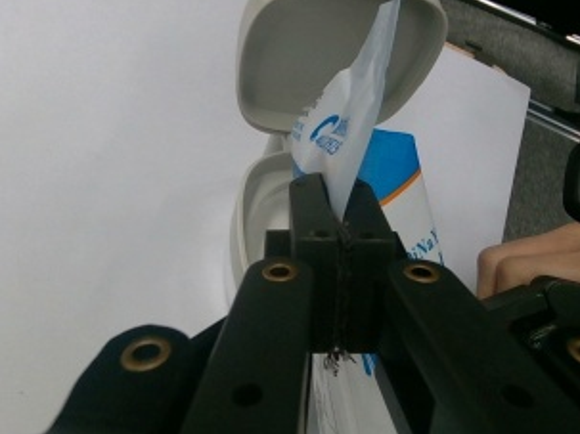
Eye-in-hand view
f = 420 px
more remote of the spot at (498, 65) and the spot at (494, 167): spot at (498, 65)
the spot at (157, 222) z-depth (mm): 271
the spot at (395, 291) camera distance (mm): 74
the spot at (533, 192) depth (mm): 1177
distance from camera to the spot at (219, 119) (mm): 307
